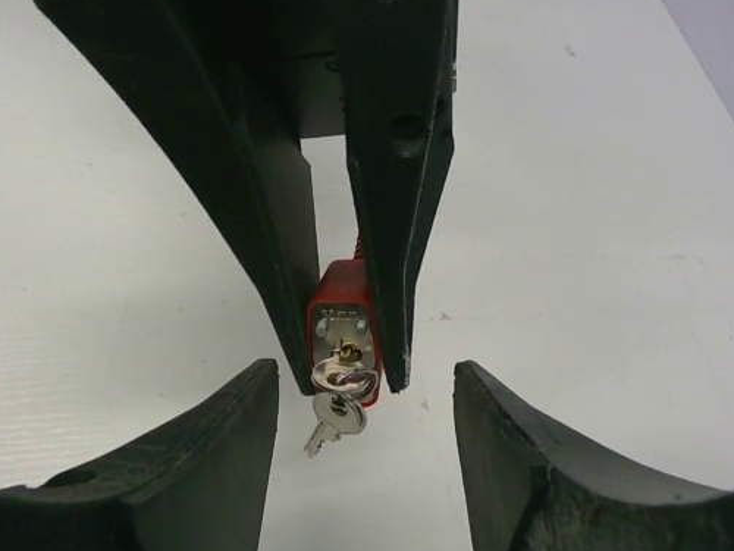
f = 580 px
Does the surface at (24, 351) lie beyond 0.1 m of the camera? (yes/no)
yes

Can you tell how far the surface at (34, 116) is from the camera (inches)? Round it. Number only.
13

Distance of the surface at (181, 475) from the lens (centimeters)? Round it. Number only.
7

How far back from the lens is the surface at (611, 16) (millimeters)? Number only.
639

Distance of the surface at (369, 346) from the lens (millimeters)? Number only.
152

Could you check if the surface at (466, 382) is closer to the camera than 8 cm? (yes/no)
no

